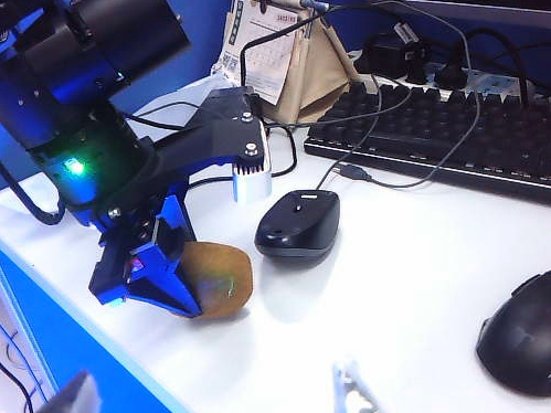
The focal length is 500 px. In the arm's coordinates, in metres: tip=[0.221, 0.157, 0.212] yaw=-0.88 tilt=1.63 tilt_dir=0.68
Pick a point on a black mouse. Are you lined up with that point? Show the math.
Black mouse: pixel (543, 346)
Going straight down, the gripper lands: below the picture
Offset right in the picture ≈ 0.159 m
Offset up in the picture ≈ 0.154 m
Picture right, in the arm's axes = (cos(yaw), sin(yaw)) = (cos(-0.88), sin(-0.88)) = (0.637, -0.771)
Picture up, in the arm's axes = (-sin(yaw), cos(yaw)) = (0.771, 0.637)
Move = offset right * picture right + offset up * picture up = 0.159 * (0.637, -0.771) + 0.154 * (0.771, 0.637) = (0.220, -0.024) m
Target = tip + move = (0.221, 0.157) + (0.220, -0.024) = (0.441, 0.133) m
Length of the move = sqrt(0.220^2 + (-0.024)^2) = 0.221 m
Lined up (within 0.02 m)? 0.221 >= 0.02, so no
